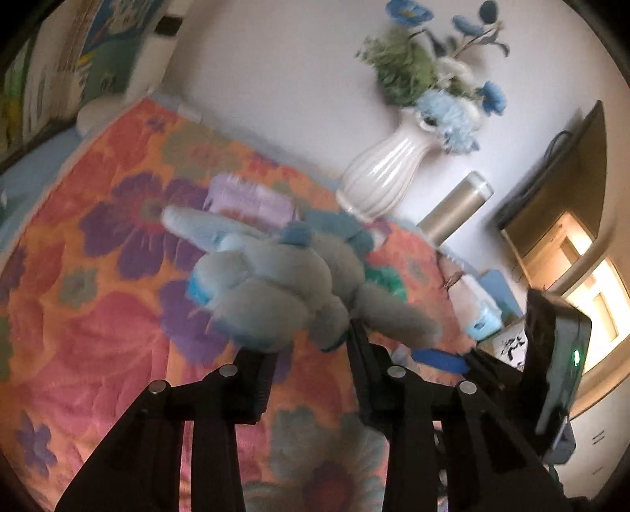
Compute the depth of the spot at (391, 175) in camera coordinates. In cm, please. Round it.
29 cm
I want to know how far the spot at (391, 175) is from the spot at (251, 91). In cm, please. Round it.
24 cm
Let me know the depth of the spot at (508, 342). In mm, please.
277 mm
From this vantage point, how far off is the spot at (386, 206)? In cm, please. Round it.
32 cm
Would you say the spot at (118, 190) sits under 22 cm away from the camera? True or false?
True
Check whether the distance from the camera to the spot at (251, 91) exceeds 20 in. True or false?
False
